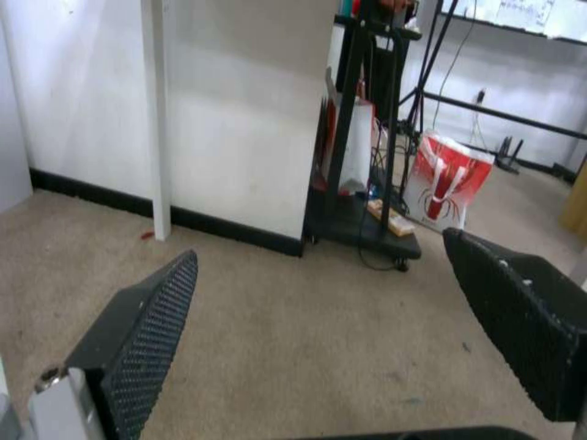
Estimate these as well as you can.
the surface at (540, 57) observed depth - 2.48 metres
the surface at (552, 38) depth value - 2.24 metres
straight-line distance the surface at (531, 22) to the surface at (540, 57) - 0.43 metres
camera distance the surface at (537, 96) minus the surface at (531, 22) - 0.39 metres
